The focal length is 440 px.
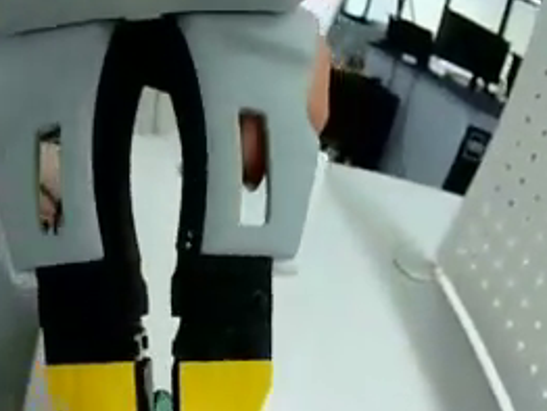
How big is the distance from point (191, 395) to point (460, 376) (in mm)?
340

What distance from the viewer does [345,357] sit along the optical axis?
1.081ft

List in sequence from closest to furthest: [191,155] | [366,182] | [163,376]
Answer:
[191,155], [163,376], [366,182]

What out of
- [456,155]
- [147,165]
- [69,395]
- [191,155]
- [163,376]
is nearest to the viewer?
[69,395]

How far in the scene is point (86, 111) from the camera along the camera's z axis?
9.3 cm

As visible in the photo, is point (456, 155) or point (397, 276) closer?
point (397, 276)

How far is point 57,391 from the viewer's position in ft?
0.263

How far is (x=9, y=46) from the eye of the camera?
0.294 feet

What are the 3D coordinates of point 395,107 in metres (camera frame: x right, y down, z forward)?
(0.755, -0.615, 2.596)

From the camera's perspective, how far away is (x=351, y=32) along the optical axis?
4.108 metres

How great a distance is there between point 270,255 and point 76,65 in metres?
0.063

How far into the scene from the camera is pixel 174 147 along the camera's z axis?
0.566 m

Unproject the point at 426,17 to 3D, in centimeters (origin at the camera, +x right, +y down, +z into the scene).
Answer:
(179.7, -215.5, 446.8)

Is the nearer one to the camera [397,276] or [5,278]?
[5,278]

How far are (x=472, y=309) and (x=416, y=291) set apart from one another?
0.064 metres

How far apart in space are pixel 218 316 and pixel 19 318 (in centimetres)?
25.2

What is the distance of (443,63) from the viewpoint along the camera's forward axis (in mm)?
2649

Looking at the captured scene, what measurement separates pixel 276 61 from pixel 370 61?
302.6 centimetres

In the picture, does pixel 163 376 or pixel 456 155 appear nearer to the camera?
pixel 163 376

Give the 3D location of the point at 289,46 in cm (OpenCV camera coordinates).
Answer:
(0.5, -3.8, 10.2)

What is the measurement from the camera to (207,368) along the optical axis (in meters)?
0.087

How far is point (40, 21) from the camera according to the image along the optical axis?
0.287 ft

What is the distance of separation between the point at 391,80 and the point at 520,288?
2.516 metres
